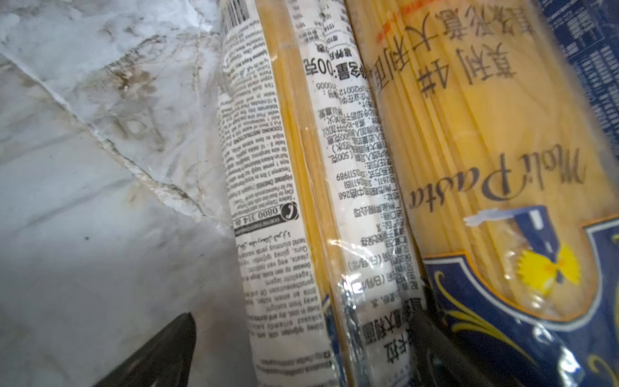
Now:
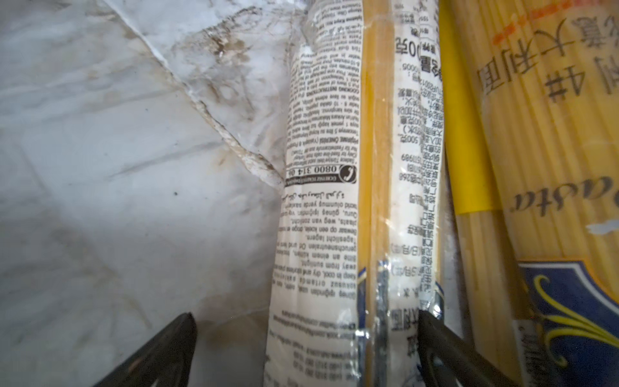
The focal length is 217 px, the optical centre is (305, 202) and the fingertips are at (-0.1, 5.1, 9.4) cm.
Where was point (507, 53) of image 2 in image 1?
[387, 51]
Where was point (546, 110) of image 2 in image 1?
[423, 105]
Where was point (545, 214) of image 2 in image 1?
[433, 210]
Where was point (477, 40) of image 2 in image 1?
[366, 40]
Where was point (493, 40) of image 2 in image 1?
[376, 39]
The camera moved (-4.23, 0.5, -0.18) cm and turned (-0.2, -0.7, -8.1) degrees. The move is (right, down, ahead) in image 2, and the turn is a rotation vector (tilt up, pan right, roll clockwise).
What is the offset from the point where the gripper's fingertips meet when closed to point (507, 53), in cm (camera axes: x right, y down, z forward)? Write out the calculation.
In image 1: (387, 51)
Lens distortion: small
Corrected for the turn = (387, 51) rotated by (0.2, 0.7, 8.1) degrees = (411, 62)
Disparity in x = 411 - 507 = -96 px
Pixels from centre = 411 - 305 = 106 px
Depth = (focal length * move right - pixels from centre * move ahead) / disparity = (217 * (-4.23) - 106 * (-0.18)) / (-96) = (-917.91 - (-19.08)) / (-96) = -898.83 / (-96) = 9.4 cm
Right of the camera: about 8.7 cm
Down from the camera: about -6.0 cm
From the fingertips = (right, down, depth) - fingertips = (8.7, -6.0, 9.4) - (-0.1, 5.1, 9.4) = (8.8, -11.1, 0.0) cm
Between the fingers? no
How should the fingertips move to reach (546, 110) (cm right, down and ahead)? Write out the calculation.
In image 1: (423, 105)
Lens distortion: small
Corrected for the turn = (423, 105) rotated by (0.2, 0.7, 8.1) degrees = (439, 121)
Disparity in x = 439 - 546 = -107 px
Pixels from centre = 439 - 305 = 134 px
Depth = (focal length * move right - pixels from centre * move ahead) / disparity = (217 * (-4.23) - 134 * (-0.18)) / (-107) = (-917.91 - (-24.12)) / (-107) = -893.79 / (-107) = 8.4 cm
Right of the camera = (x - centre x) * depth / focal length = (546 - 305) * 8.4 / 217 = 9.3 cm
Down from the camera = (y - centre y) * depth / focal length = (110 - 202) * 8.4 / 217 = -3.6 cm
From the fingertips = (right, down, depth) - fingertips = (9.3, -3.6, 8.4) - (-0.1, 5.1, 9.4) = (9.4, -8.7, -1.0) cm
Between the fingers? no
